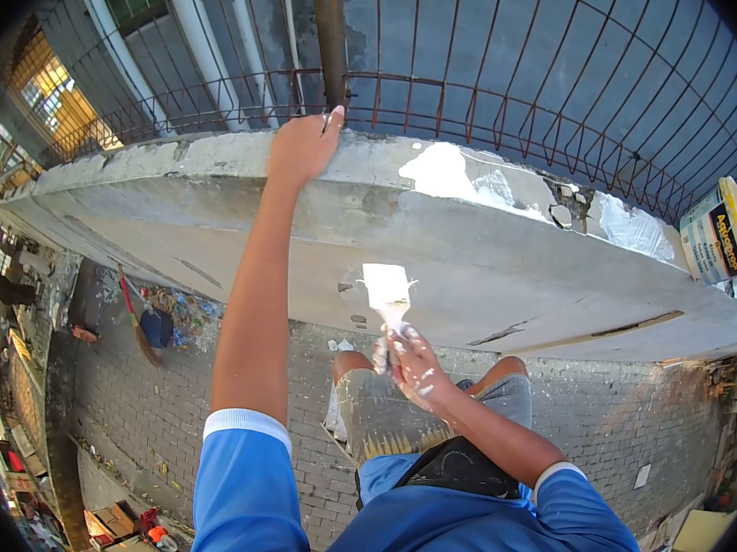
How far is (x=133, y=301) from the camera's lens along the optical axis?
2069 mm

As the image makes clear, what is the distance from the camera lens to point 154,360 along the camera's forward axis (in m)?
1.934

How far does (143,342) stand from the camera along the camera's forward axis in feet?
6.115

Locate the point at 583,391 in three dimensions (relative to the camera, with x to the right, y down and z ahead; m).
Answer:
(1.819, 0.982, 1.747)

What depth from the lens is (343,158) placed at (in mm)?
371

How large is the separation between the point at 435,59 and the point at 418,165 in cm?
81.5

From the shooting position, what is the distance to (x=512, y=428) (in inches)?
12.93

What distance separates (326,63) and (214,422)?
0.713 m

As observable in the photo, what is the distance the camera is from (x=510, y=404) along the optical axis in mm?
545

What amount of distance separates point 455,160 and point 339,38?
42.7 centimetres

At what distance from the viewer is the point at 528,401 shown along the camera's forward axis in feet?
1.847

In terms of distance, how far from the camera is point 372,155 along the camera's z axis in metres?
0.366

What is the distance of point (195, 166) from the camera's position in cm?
37.3

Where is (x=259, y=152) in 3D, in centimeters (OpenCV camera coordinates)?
(-16.5, -18.7, 37.6)

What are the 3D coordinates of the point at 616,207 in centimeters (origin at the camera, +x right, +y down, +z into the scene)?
(41.7, -11.6, 32.9)
